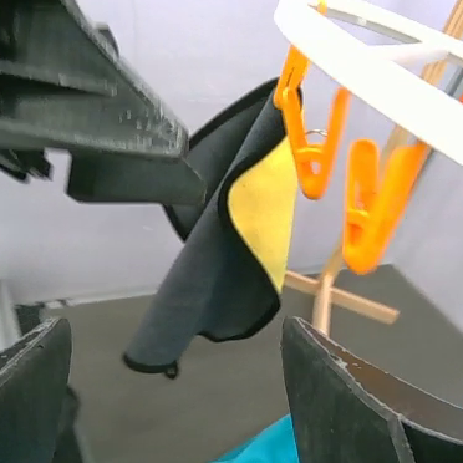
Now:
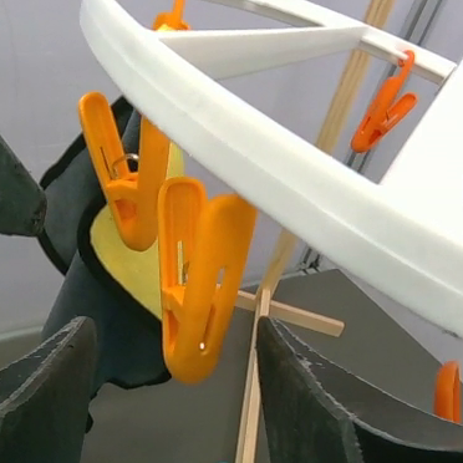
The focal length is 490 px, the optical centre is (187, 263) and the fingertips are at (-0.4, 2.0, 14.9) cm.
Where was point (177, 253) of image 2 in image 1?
[355, 189]
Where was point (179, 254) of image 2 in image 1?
[356, 191]
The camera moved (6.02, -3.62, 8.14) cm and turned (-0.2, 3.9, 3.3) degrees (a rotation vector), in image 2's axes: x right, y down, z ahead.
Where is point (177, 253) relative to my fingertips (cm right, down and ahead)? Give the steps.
Match in image 1: (355, 189)
Lens distortion: small
Without the rotation = (355, 189) rotated by (0.2, -3.9, -3.3) degrees = (314, 180)
Disparity in x = 314 - 177 = 137 px
Pixels from centre = 314 - 187 = 127 px
Depth = (focal length * move right - pixels from centre * move ahead) / disparity = (490 * 6.02 - 127 * 8.14) / 137 = (2949.8 - 1033.78) / 137 = 1916.02 / 137 = 14.0 cm
Right of the camera = (x - centre x) * depth / focal length = (177 - 187) * 14.0 / 490 = -0.3 cm
Down from the camera = (y - centre y) * depth / focal length = (253 - 263) * 14.0 / 490 = -0.3 cm
Offset = (right, down, depth) - fingertips = (-0.3, -0.3, 14.0) - (-0.4, 2.0, 14.9) = (0.1, -2.3, -0.9) cm
If I closed now, would that point be between the fingertips? no
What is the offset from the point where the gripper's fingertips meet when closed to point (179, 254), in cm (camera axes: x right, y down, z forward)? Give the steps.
Match in image 1: (356, 191)
Lens distortion: small
Without the rotation = (356, 191) rotated by (0.2, -3.9, -3.3) degrees = (315, 182)
Disparity in x = 315 - 179 = 136 px
Pixels from centre = 315 - 187 = 128 px
Depth = (focal length * move right - pixels from centre * move ahead) / disparity = (490 * 6.02 - 128 * 8.14) / 136 = (2949.8 - 1041.92) / 136 = 1907.88 / 136 = 14.0 cm
Right of the camera = (x - centre x) * depth / focal length = (179 - 187) * 14.0 / 490 = -0.2 cm
Down from the camera = (y - centre y) * depth / focal length = (254 - 263) * 14.0 / 490 = -0.3 cm
Offset = (right, down, depth) - fingertips = (-0.2, -0.3, 14.0) - (-0.4, 2.0, 14.9) = (0.2, -2.3, -0.9) cm
If I closed now, would that point be between the fingertips? no
